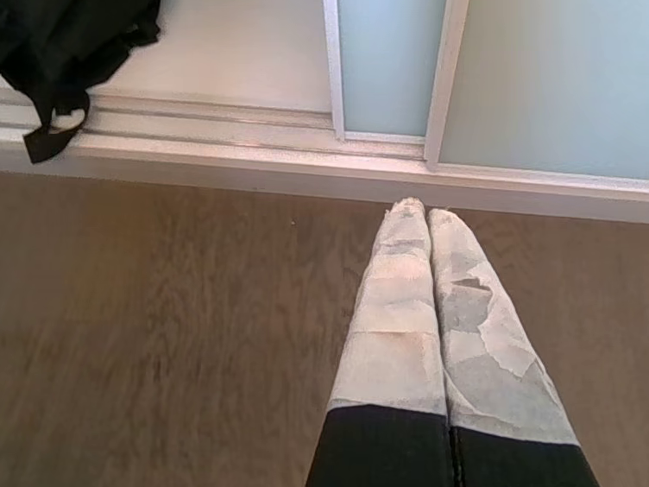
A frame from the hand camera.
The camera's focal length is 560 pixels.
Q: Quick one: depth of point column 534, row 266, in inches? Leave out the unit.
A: 30.9
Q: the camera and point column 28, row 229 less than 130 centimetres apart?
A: yes
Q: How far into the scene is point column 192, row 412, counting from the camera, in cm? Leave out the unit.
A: 72.2
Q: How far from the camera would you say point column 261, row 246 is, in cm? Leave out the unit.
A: 82.4
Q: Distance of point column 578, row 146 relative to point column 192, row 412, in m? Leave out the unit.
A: 0.601
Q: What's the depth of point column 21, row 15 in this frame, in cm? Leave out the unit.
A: 81.6
